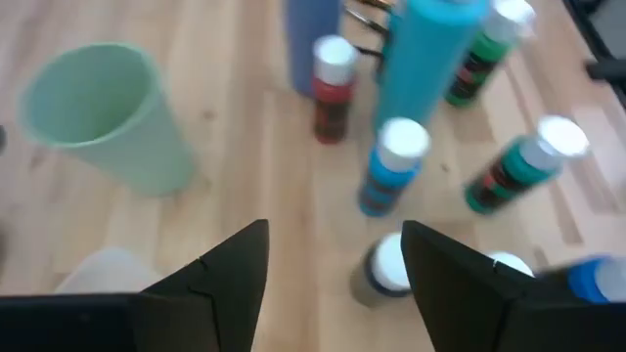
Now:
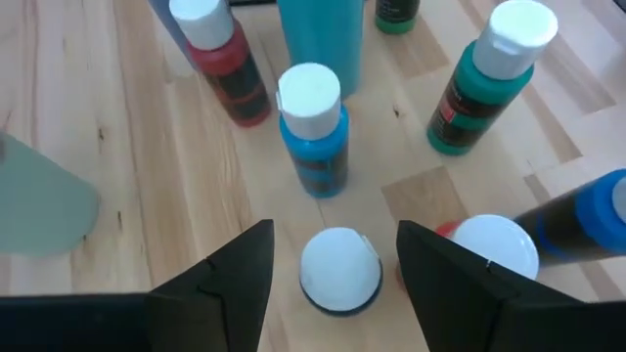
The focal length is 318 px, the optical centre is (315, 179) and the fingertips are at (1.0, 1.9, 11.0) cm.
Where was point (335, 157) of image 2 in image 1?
[401, 188]
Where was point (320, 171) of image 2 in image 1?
[386, 195]
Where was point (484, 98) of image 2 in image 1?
[520, 178]
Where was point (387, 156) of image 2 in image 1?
[429, 199]
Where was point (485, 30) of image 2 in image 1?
[534, 133]
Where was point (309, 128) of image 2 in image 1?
[395, 162]
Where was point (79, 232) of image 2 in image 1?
[174, 185]
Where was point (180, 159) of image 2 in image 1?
[266, 153]
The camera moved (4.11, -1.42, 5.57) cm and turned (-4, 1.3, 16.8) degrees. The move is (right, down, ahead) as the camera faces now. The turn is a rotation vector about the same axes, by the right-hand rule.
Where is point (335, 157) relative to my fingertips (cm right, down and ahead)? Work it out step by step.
Same point in image 1: (401, 188)
Lens distortion: small
Without the rotation = (401, 188) rotated by (4, -1.3, -16.8) degrees = (389, 142)
Shift in x = 389 - 335 = 54 px
Pixels from centre = 389 - 315 = 74 px
Depth = (focal length * move right - pixels from centre * move ahead) / shift = (318 * 4.11 - 74 * 5.57) / 54 = (1306.98 - 412.18) / 54 = 894.8 / 54 = 16.6 cm
Right of the camera = (x - centre x) * depth / focal length = (335 - 315) * 16.6 / 318 = 1.0 cm
Down from the camera = (y - centre y) * depth / focal length = (157 - 179) * 16.6 / 318 = -1.1 cm
From the fingertips = (right, down, depth) - fingertips = (1.0, -1.1, 16.6) - (1.0, 1.9, 11.0) = (0.0, -3.0, 5.6) cm
Would the fingertips close on that exact spot? no
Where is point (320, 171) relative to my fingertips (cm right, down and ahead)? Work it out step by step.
Same point in image 1: (386, 195)
Lens distortion: small
Without the rotation = (386, 195) rotated by (4, -1.3, -16.8) degrees = (377, 153)
Shift in x = 377 - 320 = 57 px
Pixels from centre = 377 - 315 = 62 px
Depth = (focal length * move right - pixels from centre * move ahead) / shift = (318 * 4.11 - 62 * 5.57) / 57 = (1306.98 - 345.34) / 57 = 961.64 / 57 = 16.9 cm
Right of the camera = (x - centre x) * depth / focal length = (320 - 315) * 16.9 / 318 = 0.3 cm
Down from the camera = (y - centre y) * depth / focal length = (171 - 179) * 16.9 / 318 = -0.4 cm
From the fingertips = (right, down, depth) - fingertips = (0.3, -0.4, 16.9) - (1.0, 1.9, 11.0) = (-0.7, -2.3, 5.9) cm
Would the fingertips close on that exact spot? no
